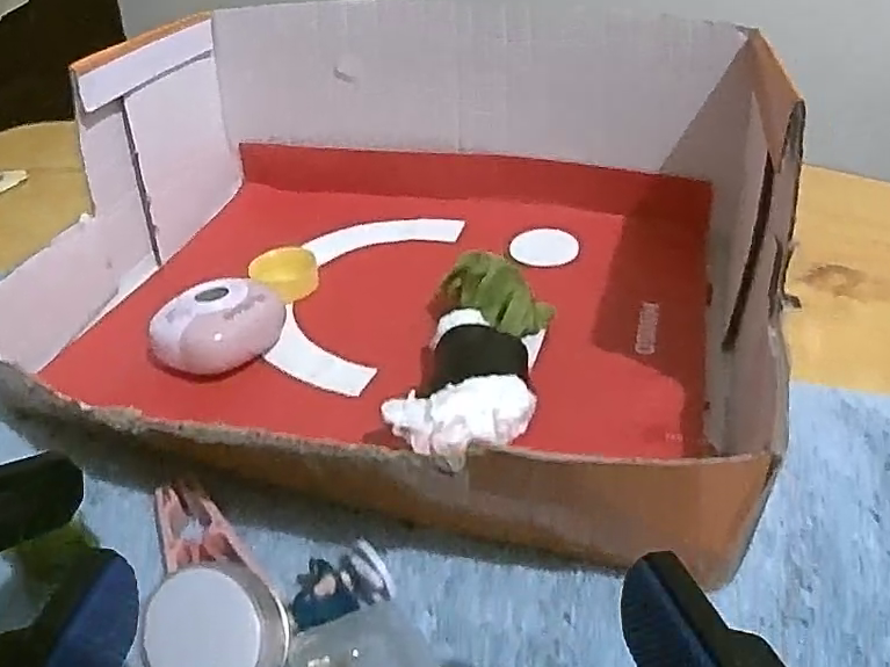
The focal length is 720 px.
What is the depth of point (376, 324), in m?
0.293
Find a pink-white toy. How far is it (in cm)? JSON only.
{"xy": [222, 321], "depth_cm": 25.8}
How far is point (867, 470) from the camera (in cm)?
20.5
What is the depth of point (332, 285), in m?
0.317
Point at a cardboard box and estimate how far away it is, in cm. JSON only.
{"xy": [236, 128], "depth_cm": 38.6}
